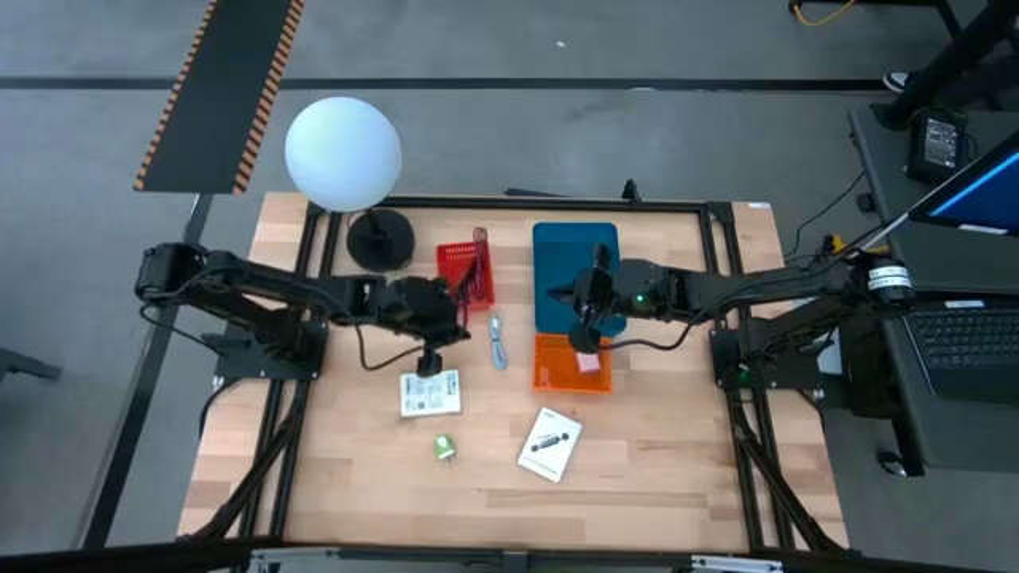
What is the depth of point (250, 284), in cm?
71.3
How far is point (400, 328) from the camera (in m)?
0.858
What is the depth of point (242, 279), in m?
0.708
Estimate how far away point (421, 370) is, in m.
0.871
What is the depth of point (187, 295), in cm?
69.5
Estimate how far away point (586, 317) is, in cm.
84.5
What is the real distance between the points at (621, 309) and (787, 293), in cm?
23.6
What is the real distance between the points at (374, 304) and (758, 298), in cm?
57.6
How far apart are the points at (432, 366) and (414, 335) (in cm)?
6.6
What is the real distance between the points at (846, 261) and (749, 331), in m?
0.257
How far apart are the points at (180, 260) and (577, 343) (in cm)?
59.8
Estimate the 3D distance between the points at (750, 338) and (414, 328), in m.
0.599
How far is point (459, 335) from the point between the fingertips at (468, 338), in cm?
3.3
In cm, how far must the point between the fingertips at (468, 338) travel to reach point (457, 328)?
3.9
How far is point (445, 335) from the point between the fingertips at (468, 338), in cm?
7.5
